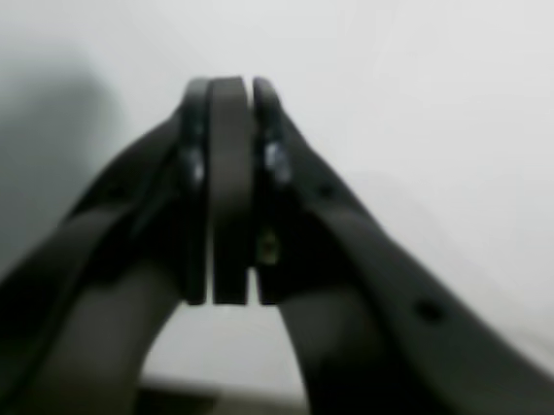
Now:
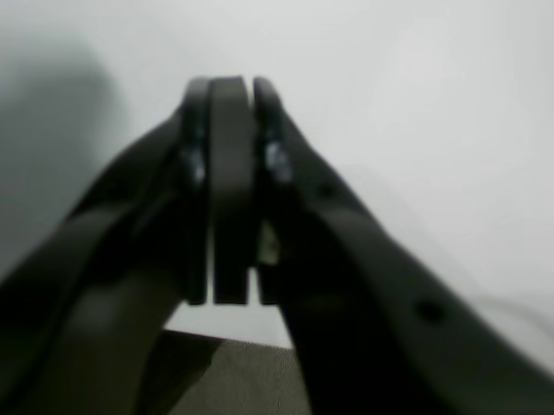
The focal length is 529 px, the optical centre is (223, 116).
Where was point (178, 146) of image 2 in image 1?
on the gripper
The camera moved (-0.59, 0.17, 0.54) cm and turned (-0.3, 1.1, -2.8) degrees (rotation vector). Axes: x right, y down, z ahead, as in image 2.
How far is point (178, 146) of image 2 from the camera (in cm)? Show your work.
Match in image 1: it moves with the camera, so can't triangulate
Estimated depth: about 9.6 cm
